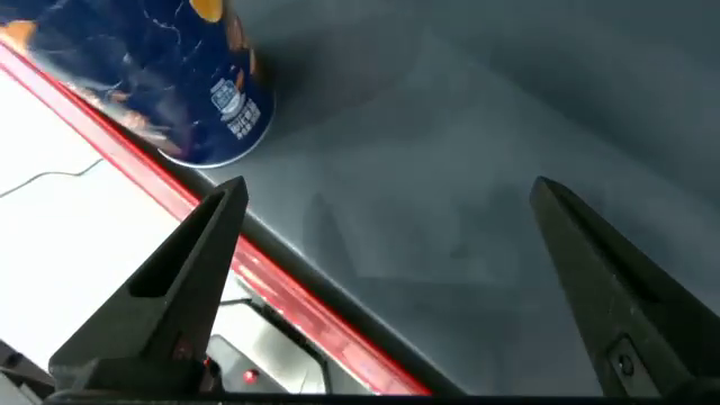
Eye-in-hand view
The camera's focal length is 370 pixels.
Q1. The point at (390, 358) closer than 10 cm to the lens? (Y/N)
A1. N

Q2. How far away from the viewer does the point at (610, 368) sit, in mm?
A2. 83

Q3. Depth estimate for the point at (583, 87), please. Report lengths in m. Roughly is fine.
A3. 0.18

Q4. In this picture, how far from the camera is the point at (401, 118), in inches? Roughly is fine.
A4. 7

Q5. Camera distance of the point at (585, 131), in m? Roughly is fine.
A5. 0.18

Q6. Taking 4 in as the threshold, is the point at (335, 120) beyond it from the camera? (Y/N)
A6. Y

